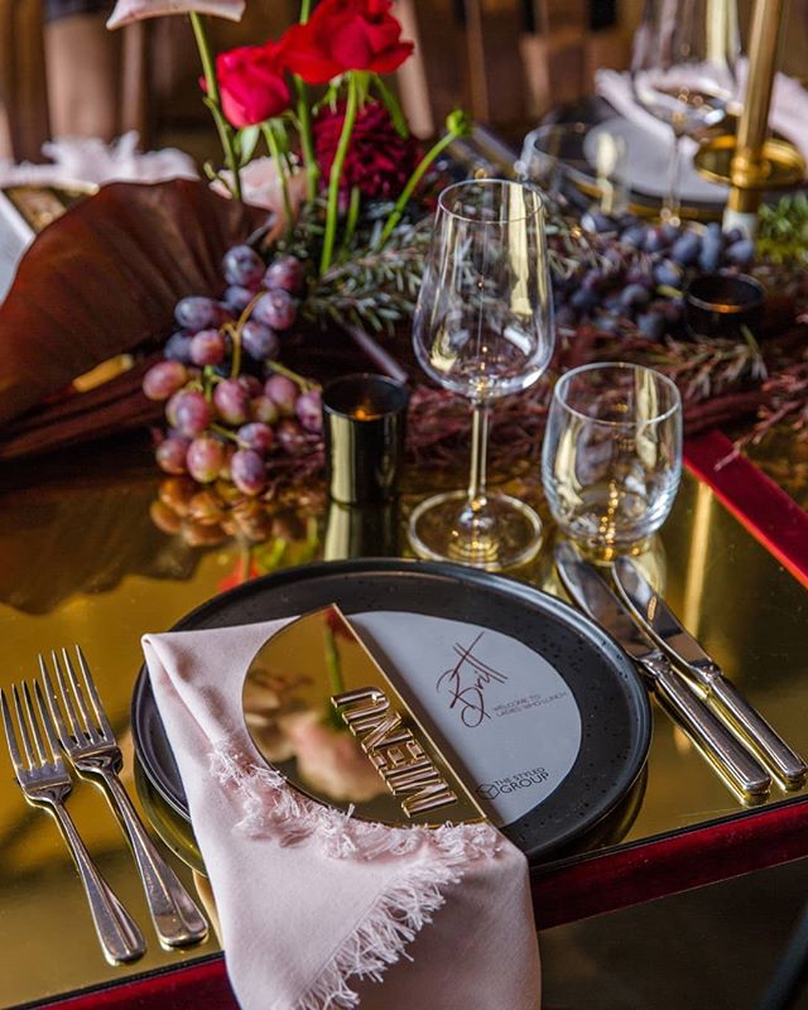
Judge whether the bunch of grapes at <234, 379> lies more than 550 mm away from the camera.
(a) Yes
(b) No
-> a
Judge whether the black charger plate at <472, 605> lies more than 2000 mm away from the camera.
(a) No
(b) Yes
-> a
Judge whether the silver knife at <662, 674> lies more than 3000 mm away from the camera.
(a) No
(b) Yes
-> a
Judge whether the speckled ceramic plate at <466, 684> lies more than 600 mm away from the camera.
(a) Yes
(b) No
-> a
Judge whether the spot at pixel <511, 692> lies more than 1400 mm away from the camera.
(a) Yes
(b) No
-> b
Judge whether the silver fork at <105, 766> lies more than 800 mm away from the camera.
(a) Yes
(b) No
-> a
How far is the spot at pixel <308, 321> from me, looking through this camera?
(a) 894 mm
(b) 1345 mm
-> b
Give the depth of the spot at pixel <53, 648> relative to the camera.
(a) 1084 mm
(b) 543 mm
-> a
